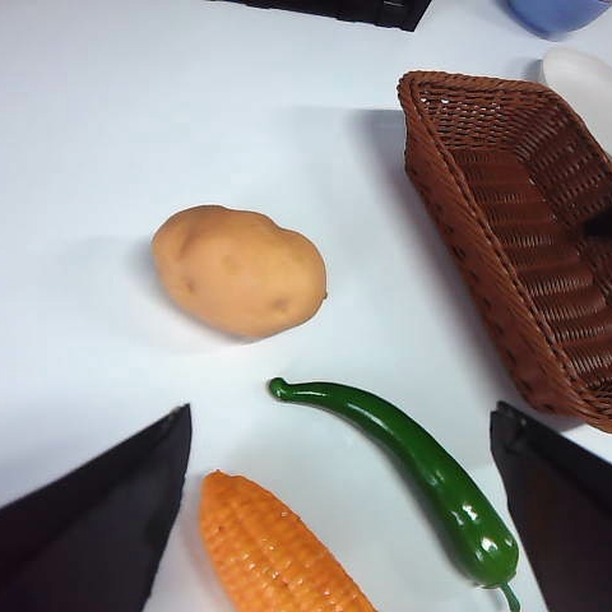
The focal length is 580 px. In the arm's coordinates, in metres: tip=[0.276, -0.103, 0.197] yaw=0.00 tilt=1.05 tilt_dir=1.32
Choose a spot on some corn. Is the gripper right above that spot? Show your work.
Corn: pixel (276, 555)
Going straight down, the gripper lands at: (212, 560)
Error right in the image ≈ 0.022 m
Error up in the image ≈ 0.000 m
Image right, in the arm's axes = (cos(yaw), sin(yaw)) = (cos(0.00), sin(0.00)) = (1.000, 0.000)
Image up, in the arm's axes = (-sin(yaw), cos(yaw)) = (0.000, 1.000)
Move = error right · image right + error up · image up = 0.022 · (1.000, 0.000) + 0.000 · (0.000, 1.000) = (0.022, 0.000) m
New position = tip + move = (0.276, -0.103) + (0.022, 0.000) = (0.298, -0.103) m
Length of the move = √(0.022² + 0.000²) = 0.022 m
Lined up (within 0.02 m)? 0.022 ≥ 0.02, so no
